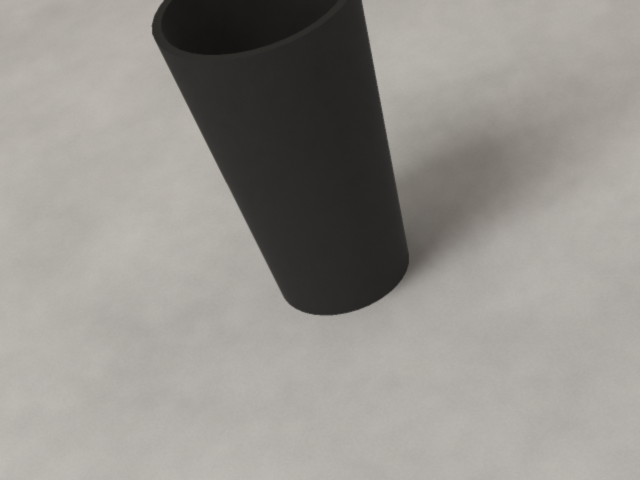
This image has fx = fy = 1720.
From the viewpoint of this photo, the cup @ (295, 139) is 20.8 inches away.
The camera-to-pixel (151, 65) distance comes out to 29.4 inches.
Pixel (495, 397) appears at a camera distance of 20.8 inches.
